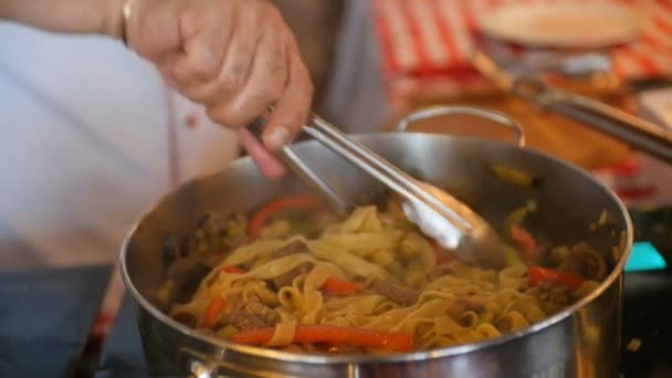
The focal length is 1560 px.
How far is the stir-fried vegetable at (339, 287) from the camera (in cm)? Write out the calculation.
Opposite edges: (323, 282), (359, 291)
True span: about 2.1 cm
Apparent span = sqrt((359 - 323)^2 + (291 - 282)^2) = 37 px
Depth = focal length * true span / apparent span = 1560 * 2.1 / 37 = 88.5 cm
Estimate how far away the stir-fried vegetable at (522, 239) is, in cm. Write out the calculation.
Opposite edges: (514, 224), (535, 257)
True span: about 2.4 cm
Apparent span = sqrt((535 - 514)^2 + (257 - 224)^2) = 39 px
Depth = focal length * true span / apparent span = 1560 * 2.4 / 39 = 96.0 cm
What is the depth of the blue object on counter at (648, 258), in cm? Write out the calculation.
Opposite edges: (625, 266), (666, 266)
True span: about 2.5 cm
Apparent span = 666 - 625 = 41 px
Depth = focal length * true span / apparent span = 1560 * 2.5 / 41 = 95.1 cm
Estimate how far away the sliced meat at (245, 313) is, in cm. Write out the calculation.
Opposite edges: (219, 320), (278, 314)
True span: about 3.2 cm
Apparent span = sqrt((278 - 219)^2 + (320 - 314)^2) = 59 px
Depth = focal length * true span / apparent span = 1560 * 3.2 / 59 = 84.6 cm
